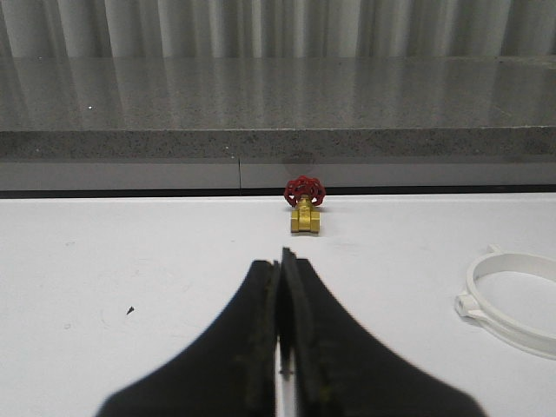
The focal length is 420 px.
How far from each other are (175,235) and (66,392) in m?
0.216

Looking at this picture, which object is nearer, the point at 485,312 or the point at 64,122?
the point at 485,312

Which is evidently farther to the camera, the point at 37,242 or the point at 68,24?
the point at 68,24

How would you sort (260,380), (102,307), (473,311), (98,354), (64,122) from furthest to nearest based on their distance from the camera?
(64,122) → (102,307) → (473,311) → (98,354) → (260,380)

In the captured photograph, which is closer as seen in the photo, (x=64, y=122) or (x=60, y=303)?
(x=60, y=303)

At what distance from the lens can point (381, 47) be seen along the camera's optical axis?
42.56 inches

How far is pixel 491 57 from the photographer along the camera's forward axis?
104.7cm

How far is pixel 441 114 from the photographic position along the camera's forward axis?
59.8cm

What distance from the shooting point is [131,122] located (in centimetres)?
58.3

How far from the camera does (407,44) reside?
1.069m

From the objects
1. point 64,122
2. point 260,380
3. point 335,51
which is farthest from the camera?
point 335,51

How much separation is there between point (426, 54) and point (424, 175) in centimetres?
61.9

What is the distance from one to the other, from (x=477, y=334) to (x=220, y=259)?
0.254 m

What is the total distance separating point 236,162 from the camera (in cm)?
58.7

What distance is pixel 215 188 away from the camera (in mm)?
606

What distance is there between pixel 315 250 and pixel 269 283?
1.217 ft

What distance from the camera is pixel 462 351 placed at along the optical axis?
34.1 centimetres

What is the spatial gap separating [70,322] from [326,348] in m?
0.369

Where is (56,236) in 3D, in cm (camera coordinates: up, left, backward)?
(-5.6, 26.3, -50.8)

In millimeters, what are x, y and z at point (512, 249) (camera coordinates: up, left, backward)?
(-66, -256, -469)

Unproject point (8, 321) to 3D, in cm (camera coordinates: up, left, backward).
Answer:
(-11.7, 23.9, -37.9)

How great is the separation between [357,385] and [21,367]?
1.180 feet

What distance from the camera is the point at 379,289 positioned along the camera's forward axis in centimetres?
41.1
